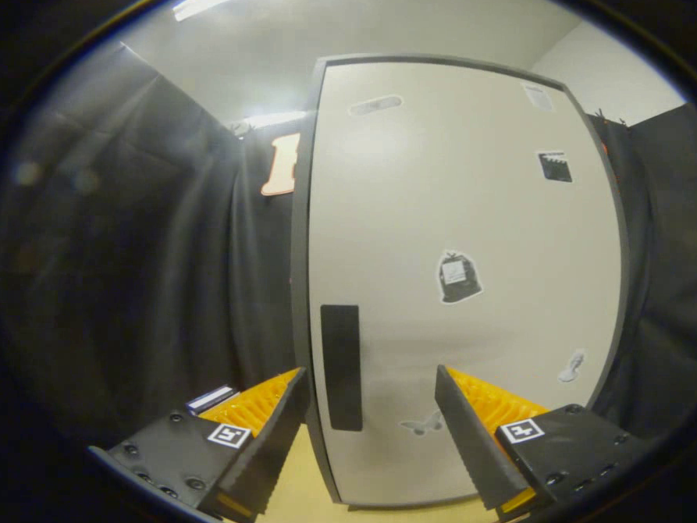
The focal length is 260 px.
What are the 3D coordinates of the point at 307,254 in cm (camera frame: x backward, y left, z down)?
(-22.4, 3.6, -0.7)

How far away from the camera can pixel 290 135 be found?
0.875 m

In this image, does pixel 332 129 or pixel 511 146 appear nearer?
pixel 511 146

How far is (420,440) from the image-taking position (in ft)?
0.600

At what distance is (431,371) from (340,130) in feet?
0.906

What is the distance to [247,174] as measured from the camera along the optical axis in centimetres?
89.6

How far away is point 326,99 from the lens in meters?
0.240

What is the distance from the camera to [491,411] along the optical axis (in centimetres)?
8.0

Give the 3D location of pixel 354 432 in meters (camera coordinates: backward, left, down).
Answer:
(-0.197, 0.000, 0.191)

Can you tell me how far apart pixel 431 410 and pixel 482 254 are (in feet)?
0.547

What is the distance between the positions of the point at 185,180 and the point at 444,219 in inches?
33.12

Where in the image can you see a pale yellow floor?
(307,493)

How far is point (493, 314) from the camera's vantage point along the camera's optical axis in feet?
0.601

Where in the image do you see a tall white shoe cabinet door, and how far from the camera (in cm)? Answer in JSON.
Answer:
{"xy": [464, 236], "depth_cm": 19.5}

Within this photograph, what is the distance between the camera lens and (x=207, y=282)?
2.606ft

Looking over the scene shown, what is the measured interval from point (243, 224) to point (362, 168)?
2.530 feet

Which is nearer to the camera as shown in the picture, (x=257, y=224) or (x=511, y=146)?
(x=511, y=146)

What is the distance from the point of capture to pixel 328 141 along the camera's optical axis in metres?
0.232

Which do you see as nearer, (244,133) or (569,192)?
(569,192)
